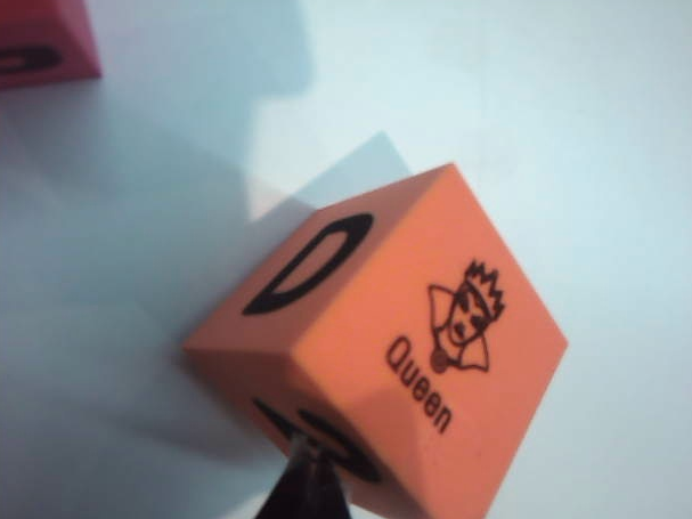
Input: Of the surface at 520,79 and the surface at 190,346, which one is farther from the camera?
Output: surface at 520,79
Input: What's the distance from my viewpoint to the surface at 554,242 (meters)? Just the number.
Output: 0.167
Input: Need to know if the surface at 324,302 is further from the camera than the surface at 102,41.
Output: no
